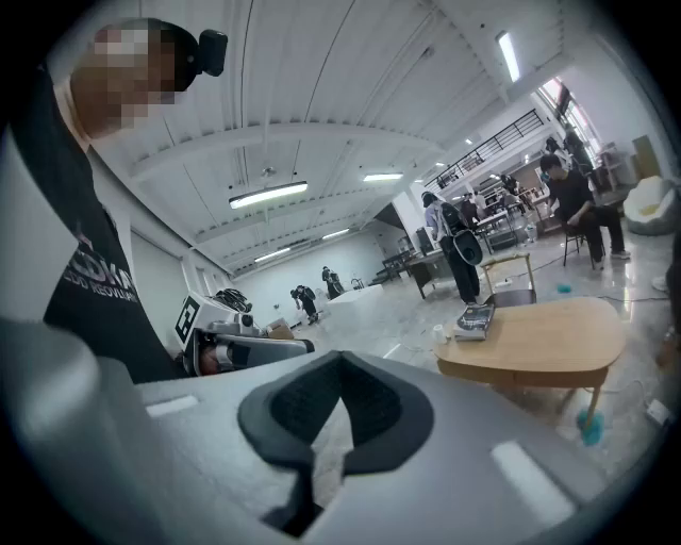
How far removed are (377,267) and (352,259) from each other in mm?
850

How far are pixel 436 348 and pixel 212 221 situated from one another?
3.63 m

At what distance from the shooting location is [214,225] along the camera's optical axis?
255.0 cm

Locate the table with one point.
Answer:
[543, 341]

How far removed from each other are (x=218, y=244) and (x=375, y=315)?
3.86m

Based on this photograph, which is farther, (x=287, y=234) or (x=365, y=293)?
(x=287, y=234)

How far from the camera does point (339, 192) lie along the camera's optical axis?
3.80 meters

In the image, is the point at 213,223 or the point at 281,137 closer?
the point at 281,137

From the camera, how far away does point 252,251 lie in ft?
14.37

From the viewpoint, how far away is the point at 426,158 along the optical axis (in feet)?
11.47

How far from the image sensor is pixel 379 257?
5185mm

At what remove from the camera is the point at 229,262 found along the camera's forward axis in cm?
408.8

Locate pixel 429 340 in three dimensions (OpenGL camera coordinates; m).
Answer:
(1.003, -0.789, -1.622)

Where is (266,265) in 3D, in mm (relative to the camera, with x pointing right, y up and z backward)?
(-2276, 172, -4592)

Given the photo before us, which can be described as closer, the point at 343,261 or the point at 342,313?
the point at 342,313

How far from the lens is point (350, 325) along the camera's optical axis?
318.7cm

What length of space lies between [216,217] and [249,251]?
2037mm

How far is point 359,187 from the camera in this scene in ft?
13.07
